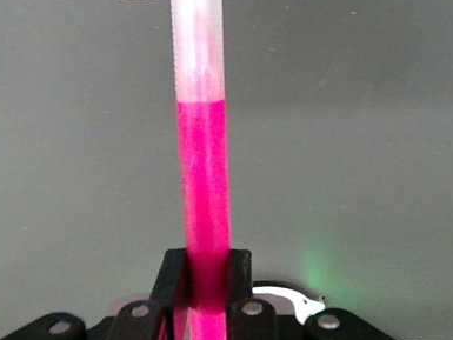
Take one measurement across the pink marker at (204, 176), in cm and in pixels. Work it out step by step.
Actual size ≈ 1.3 cm
Endpoints: (183, 177), (228, 175)
Apparent size = √((228 - 183)² + (177 - 175)²) = 45 px
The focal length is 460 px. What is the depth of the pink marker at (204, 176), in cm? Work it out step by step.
Distance = focal length · actual size / apparent size = 460 · 1.3 / 45 = 13.3 cm
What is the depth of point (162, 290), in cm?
13.3
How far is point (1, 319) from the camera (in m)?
0.690
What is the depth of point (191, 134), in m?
0.132
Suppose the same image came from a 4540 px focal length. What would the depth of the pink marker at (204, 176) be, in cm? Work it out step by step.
Distance = focal length · actual size / apparent size = 4540 · 1.3 / 45 = 131.2 cm
